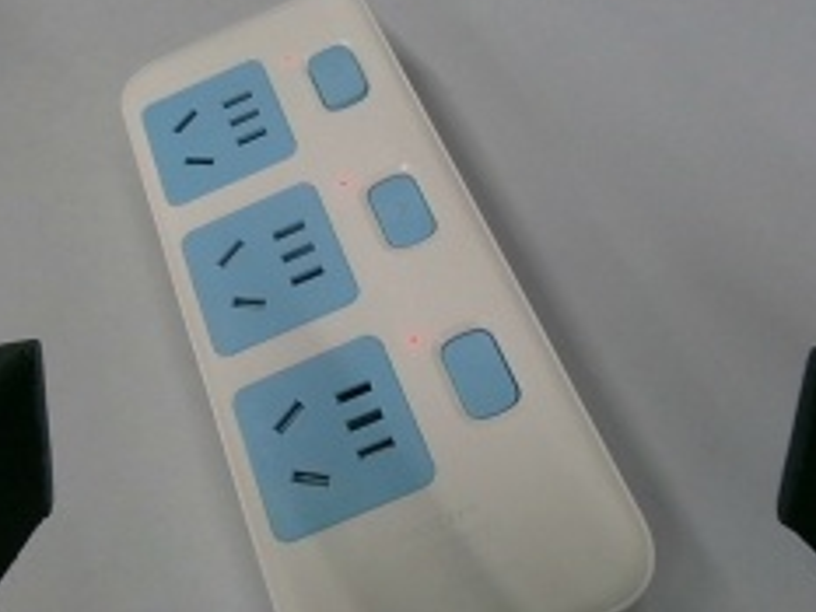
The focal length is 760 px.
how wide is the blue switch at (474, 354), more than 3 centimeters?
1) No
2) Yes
1

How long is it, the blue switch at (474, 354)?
1.8 centimeters

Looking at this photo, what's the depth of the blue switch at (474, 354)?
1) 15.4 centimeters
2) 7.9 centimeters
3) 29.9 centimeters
1

